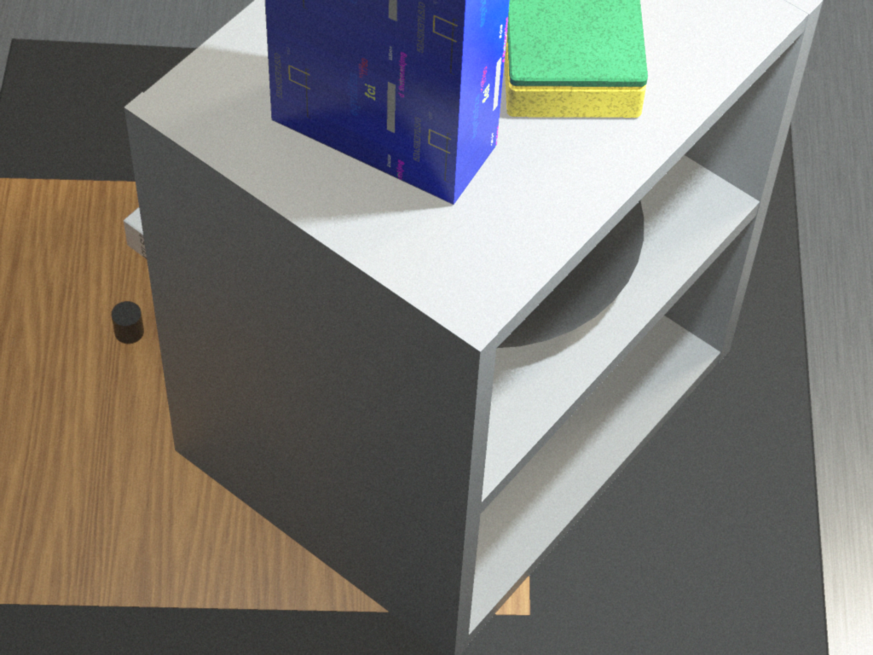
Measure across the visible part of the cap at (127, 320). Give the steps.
True size ~ 2.6 cm
Edge pixels: (124, 301), (131, 343)
Apparent size = sqrt((131 - 124)**2 + (343 - 301)**2) = 43 px
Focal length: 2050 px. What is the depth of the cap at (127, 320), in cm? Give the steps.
Depth = focal length * true size / apparent size = 2050 * 2.6 / 43 = 124.0 cm
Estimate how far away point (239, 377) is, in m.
1.087
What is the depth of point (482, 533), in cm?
118.6
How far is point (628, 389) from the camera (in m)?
1.245
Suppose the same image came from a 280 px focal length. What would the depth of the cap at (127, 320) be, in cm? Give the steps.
Depth = focal length * true size / apparent size = 280 * 2.6 / 43 = 16.9 cm
